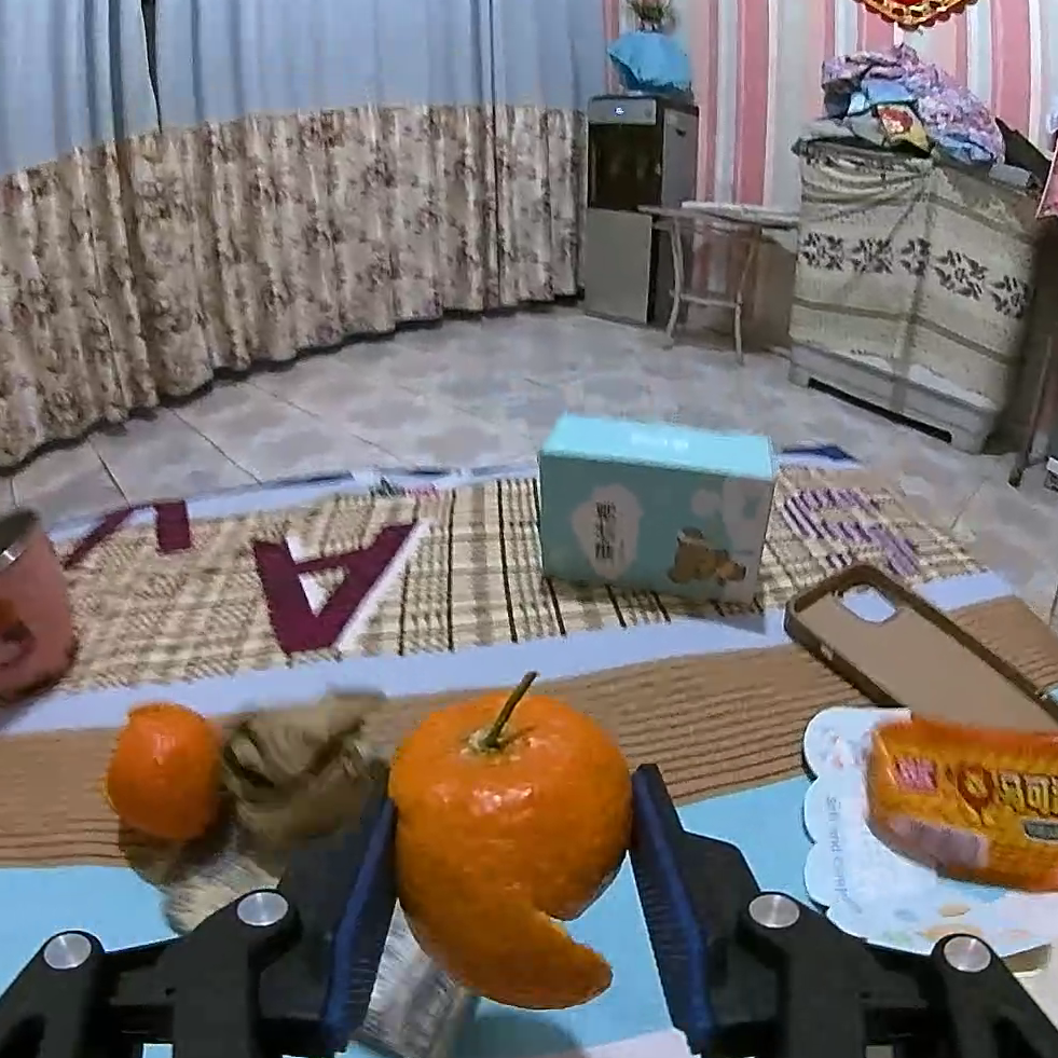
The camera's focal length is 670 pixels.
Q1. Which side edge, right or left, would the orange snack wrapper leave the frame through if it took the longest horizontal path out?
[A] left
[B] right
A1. [A] left

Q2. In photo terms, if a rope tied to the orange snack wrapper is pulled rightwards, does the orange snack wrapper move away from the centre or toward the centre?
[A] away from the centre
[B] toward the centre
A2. [A] away from the centre

